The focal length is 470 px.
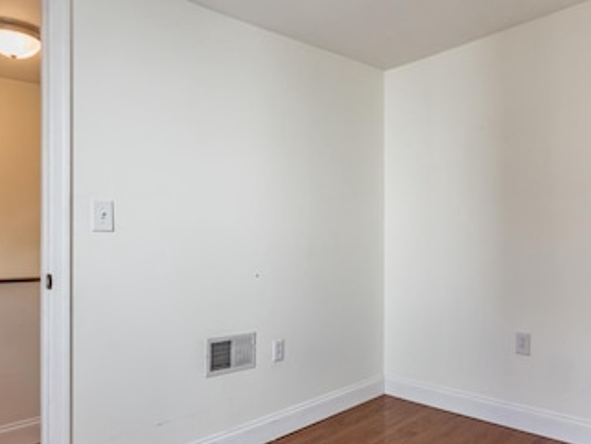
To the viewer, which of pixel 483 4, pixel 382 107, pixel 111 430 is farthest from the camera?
pixel 382 107

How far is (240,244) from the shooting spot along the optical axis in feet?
8.12

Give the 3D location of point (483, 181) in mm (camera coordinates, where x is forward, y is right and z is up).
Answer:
(2740, 1120, 233)

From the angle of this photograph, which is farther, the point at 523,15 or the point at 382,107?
the point at 382,107

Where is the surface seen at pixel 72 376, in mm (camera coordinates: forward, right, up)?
(1876, -882, -623)

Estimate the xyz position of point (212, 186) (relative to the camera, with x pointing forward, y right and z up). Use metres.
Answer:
(2.37, -0.40, 0.17)

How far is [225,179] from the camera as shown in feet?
7.95

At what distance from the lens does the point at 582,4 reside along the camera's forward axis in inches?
93.3

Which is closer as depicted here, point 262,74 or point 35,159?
point 262,74

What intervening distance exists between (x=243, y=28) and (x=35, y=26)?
105 centimetres

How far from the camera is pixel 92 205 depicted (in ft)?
6.45

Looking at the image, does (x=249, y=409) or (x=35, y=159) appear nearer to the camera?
(x=249, y=409)

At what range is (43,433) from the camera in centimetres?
182

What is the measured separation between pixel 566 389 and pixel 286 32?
2.45 metres

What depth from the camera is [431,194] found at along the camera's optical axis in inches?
118

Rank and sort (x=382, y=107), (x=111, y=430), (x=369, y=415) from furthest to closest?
(x=382, y=107) → (x=369, y=415) → (x=111, y=430)

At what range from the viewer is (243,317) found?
8.06 feet

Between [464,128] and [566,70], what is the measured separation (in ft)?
1.97

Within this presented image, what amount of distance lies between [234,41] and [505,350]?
89.0 inches

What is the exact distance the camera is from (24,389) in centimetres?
263

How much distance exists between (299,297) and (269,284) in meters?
0.23

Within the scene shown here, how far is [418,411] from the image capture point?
2840mm

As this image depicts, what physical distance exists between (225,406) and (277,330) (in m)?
0.49
